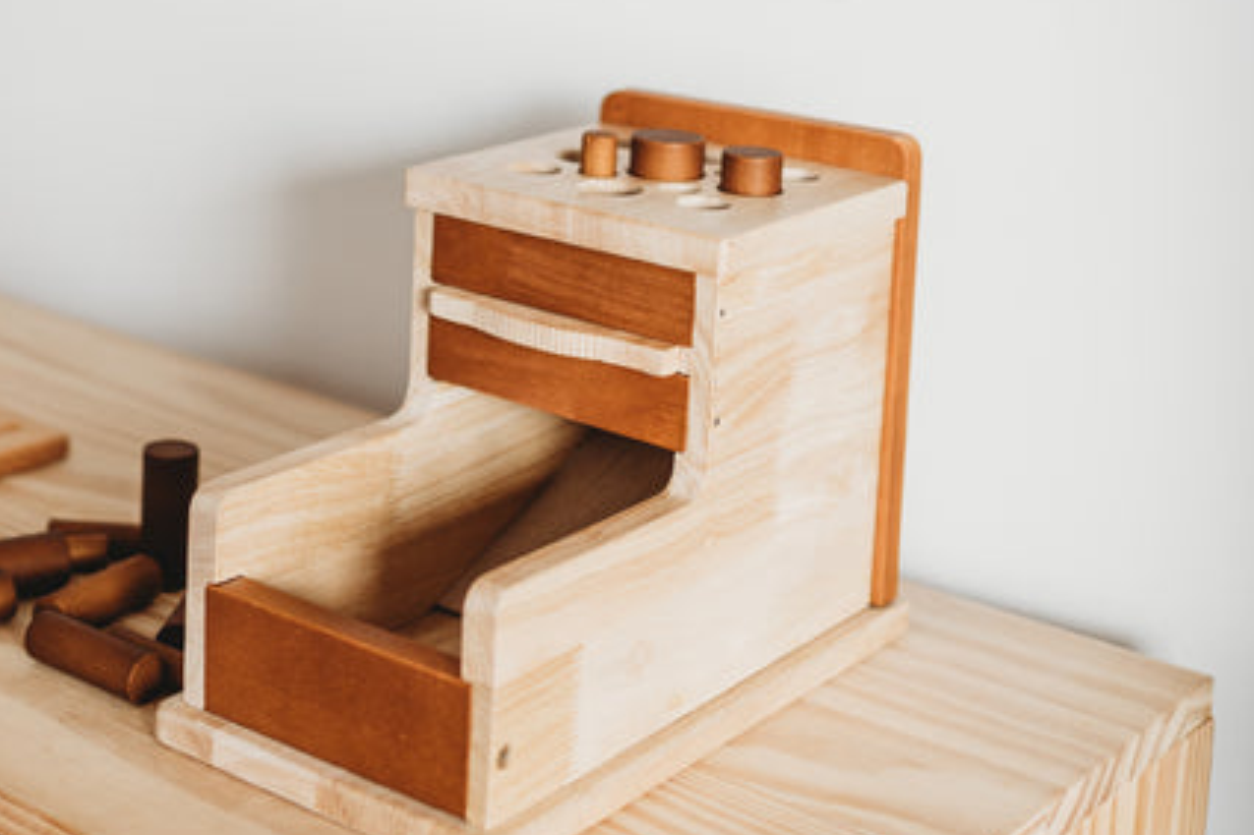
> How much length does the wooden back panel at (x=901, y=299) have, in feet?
Around 0.6 feet
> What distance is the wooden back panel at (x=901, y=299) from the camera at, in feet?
Around 4.1 feet
